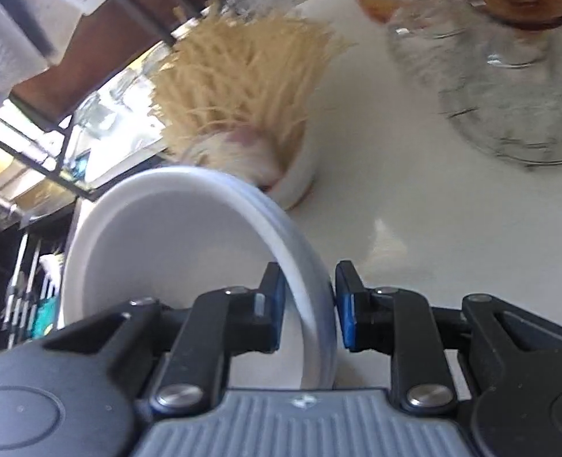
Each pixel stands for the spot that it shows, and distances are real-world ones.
Determine the distance from the spot at (x=437, y=177) to the spot at (x=213, y=235). 18.3 centimeters
Looking at this photo, is the spot at (x=213, y=235) or the spot at (x=514, y=172) farther from where the picture was taken? the spot at (x=514, y=172)
Is it the spot at (x=4, y=204) or the spot at (x=437, y=177) that's farther from the camera? the spot at (x=4, y=204)
Along the viewing direction, how far away is the spot at (x=243, y=161)? 26.7 centimeters
Distance of the spot at (x=270, y=62) from the lens? 28.5 centimeters
What distance separates the spot at (x=497, y=119) from the camera? 26.4 centimeters
